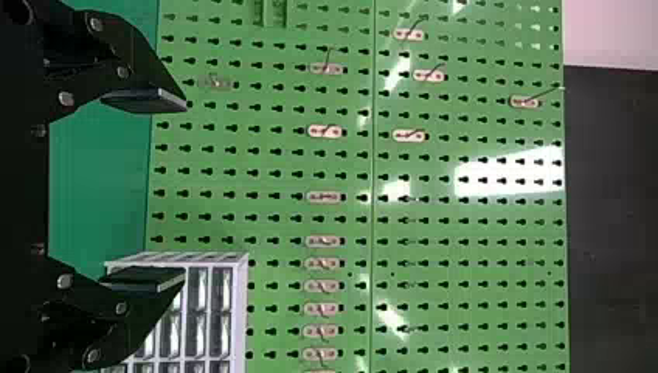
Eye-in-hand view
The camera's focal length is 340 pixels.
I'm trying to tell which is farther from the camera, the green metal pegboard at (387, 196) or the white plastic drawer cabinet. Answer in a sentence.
The green metal pegboard, it's more distant.
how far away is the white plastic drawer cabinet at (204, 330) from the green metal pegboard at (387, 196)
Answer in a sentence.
The distance is about 47.9 cm.
